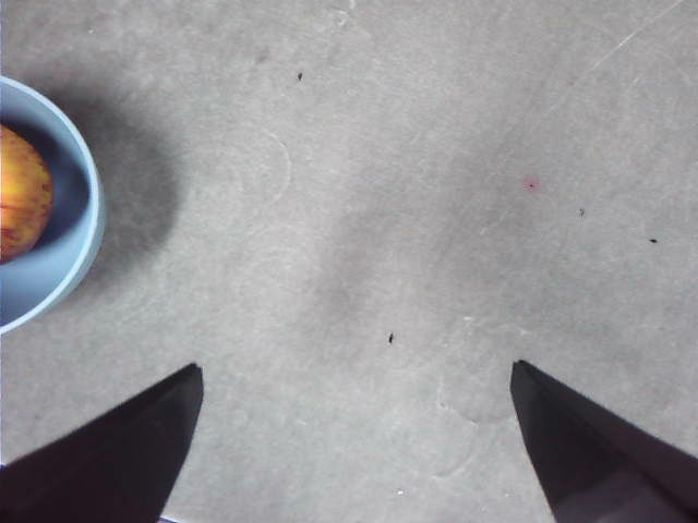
### Can you see the table? (Y/N)
Y

### Please estimate how far the spot at <466, 499> lies from the spot at <159, 295>. I need it in millimetres.
207 mm

### Find out if the spot at <169, 26> is farther than 500 mm from the camera
(Y/N)
N

